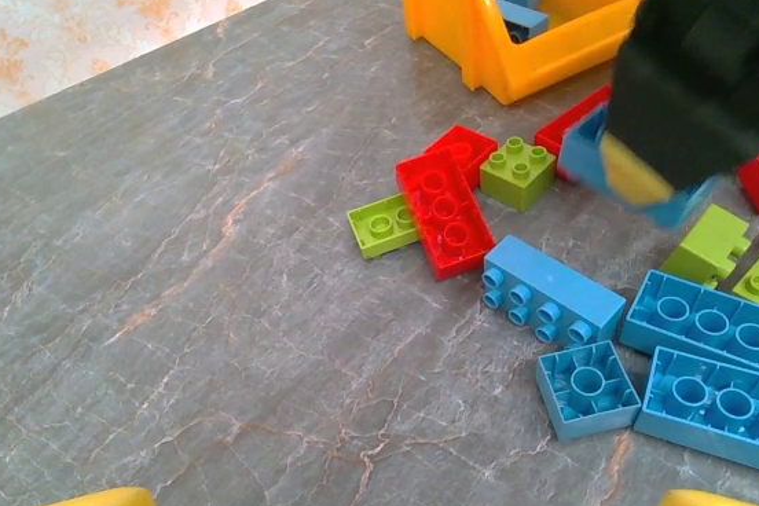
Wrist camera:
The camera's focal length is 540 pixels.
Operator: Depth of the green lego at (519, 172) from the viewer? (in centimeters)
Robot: Around 30cm.
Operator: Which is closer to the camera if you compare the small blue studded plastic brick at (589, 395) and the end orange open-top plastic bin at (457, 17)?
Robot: The closer one is the small blue studded plastic brick.
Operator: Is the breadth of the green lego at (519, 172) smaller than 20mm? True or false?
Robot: False
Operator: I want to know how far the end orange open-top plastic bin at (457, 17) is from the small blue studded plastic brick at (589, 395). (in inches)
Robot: It comes to 11in.
